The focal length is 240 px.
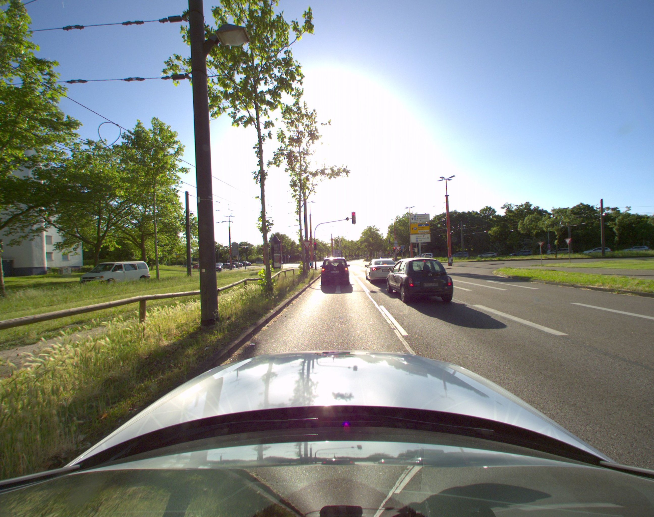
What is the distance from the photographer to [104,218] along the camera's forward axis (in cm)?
2832

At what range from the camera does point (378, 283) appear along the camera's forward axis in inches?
581

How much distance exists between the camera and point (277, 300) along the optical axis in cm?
839

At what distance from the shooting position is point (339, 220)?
23.8 meters

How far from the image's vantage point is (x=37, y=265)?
35513 mm

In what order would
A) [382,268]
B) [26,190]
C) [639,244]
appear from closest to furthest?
[382,268] < [26,190] < [639,244]

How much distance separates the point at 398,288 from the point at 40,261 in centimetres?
5259

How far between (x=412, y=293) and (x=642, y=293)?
25.9ft

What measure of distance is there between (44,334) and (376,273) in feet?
41.6

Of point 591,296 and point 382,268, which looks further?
point 382,268

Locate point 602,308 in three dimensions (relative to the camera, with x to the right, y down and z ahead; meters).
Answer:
(7.31, 1.38, 6.61)

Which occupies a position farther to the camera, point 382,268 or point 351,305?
point 382,268

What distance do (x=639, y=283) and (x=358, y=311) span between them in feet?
38.5

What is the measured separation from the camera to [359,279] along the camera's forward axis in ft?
56.7

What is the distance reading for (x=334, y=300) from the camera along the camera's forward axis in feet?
28.9

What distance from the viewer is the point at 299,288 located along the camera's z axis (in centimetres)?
1184

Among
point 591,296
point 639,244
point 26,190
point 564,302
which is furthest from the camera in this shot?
point 639,244

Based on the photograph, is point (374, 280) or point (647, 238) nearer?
point (374, 280)

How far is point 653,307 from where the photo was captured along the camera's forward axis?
21.6ft

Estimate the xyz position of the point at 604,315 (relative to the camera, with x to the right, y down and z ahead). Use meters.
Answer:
(6.64, 1.40, 5.95)

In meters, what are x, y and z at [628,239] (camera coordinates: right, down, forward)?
(68.12, -3.92, 56.15)

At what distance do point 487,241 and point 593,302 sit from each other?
72486 millimetres

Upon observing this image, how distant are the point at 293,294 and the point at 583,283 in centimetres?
1247
